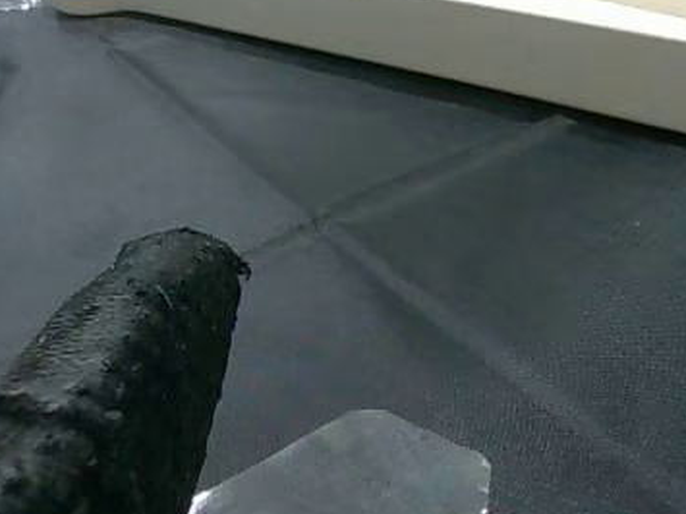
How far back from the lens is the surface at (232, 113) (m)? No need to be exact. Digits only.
0.32
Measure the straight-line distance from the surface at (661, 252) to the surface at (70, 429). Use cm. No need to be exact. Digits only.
20
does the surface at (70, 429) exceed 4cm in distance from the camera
yes
